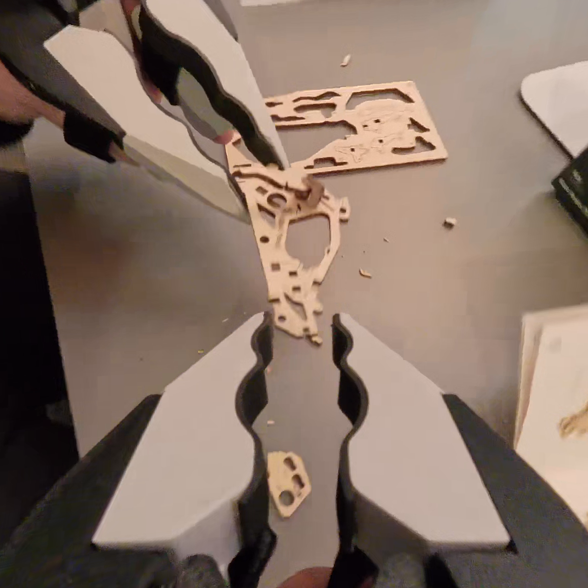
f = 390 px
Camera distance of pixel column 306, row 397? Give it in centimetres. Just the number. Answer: 21.8
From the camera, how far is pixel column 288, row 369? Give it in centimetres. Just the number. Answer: 22.8
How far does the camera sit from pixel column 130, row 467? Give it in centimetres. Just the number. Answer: 7.1
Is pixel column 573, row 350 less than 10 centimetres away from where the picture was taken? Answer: No.
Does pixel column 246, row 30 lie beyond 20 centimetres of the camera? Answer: Yes.
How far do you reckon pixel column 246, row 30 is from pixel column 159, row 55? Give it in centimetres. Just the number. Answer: 22.2
